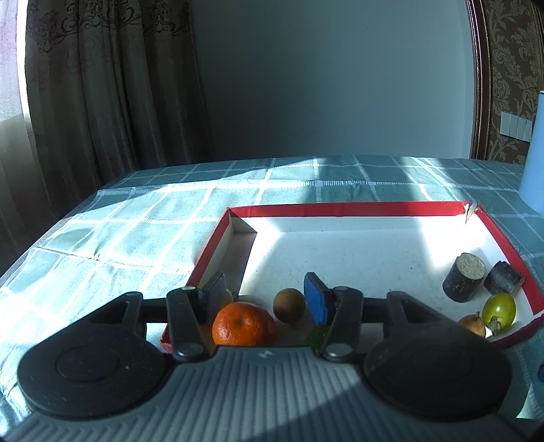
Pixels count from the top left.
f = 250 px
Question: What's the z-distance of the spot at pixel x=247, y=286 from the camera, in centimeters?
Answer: 22.8 centimeters.

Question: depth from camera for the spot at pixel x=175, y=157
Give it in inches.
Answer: 43.8 inches.

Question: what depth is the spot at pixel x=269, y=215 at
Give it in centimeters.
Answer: 29.6 centimeters.

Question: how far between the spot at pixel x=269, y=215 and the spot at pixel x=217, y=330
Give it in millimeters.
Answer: 165 millimeters.

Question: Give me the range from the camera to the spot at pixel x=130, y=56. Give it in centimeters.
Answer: 70.0 centimeters.

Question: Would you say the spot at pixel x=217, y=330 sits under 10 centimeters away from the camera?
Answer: No.

